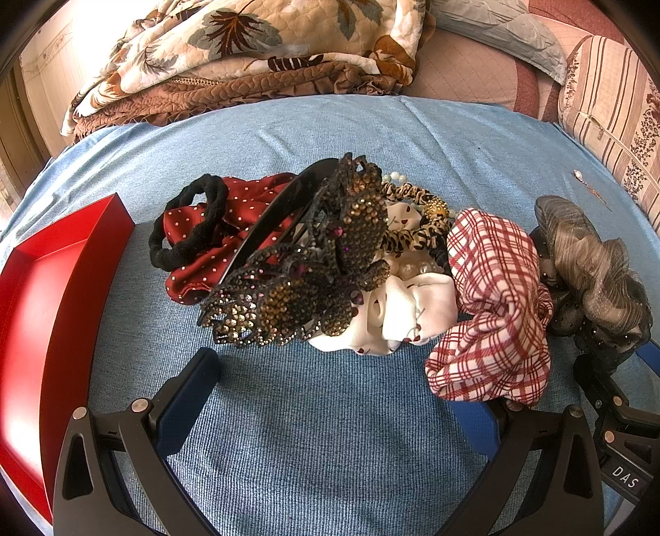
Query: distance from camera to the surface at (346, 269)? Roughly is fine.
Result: 8 centimeters
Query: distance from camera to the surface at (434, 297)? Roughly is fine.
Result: 9 centimeters
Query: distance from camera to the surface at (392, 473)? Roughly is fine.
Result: 8 centimeters
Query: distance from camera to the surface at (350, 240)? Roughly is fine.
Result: 8 centimeters
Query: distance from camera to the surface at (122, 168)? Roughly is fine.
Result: 23 centimeters
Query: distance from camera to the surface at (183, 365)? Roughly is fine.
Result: 10 centimeters
